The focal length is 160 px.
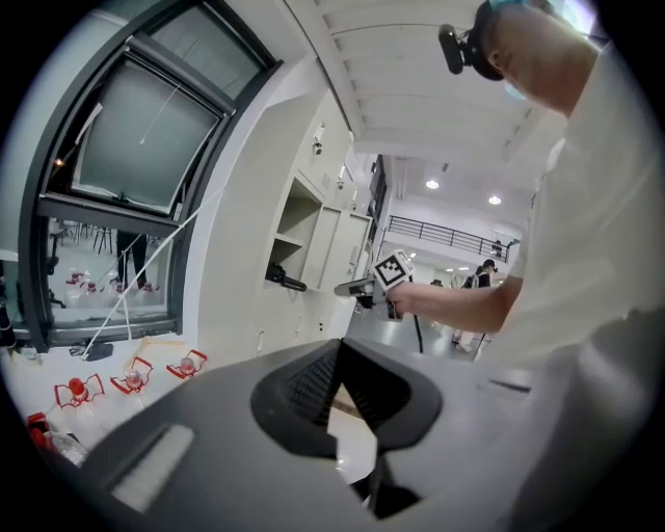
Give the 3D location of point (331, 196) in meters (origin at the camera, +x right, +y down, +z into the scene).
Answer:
(-0.010, -0.361, 0.789)

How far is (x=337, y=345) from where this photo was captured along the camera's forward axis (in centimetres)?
9.9

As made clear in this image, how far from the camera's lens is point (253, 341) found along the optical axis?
52.0 centimetres

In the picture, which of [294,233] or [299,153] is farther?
[294,233]

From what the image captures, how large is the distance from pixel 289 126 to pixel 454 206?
23.581 feet

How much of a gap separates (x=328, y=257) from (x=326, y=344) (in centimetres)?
65.6

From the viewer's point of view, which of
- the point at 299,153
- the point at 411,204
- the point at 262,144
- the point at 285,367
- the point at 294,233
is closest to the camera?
the point at 285,367

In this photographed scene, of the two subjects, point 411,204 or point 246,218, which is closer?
point 246,218

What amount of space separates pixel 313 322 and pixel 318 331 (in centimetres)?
17.4

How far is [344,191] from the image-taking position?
2.975 ft

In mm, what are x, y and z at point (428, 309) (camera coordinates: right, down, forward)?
(204, 95, 301)

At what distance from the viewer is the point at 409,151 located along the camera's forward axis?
158.7 cm

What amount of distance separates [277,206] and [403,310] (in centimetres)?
48.2

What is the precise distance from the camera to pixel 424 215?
18.604 ft

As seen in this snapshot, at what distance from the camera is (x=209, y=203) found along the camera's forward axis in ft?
2.21

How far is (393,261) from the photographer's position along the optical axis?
323 millimetres

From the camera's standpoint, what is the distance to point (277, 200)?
19.14 inches

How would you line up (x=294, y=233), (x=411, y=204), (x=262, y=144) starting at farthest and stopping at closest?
(x=411, y=204), (x=294, y=233), (x=262, y=144)

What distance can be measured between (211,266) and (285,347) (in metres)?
0.54

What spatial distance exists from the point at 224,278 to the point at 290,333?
1.382 feet

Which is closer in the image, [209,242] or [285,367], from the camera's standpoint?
[285,367]

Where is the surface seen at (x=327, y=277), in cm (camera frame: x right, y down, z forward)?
(-2.9, 6.2, 74.7)

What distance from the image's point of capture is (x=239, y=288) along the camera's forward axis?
519mm
